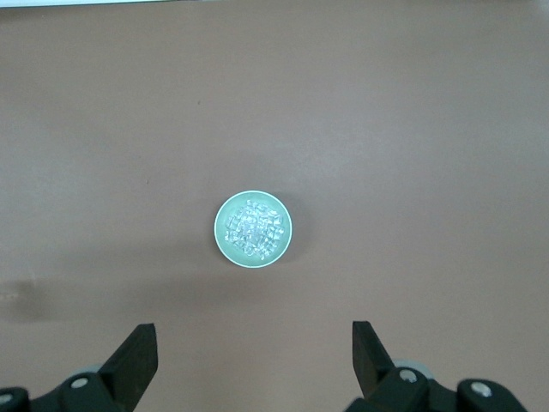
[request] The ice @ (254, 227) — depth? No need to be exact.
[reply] Estimated at 60 cm.
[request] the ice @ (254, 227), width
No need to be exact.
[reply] 10 cm, roughly.
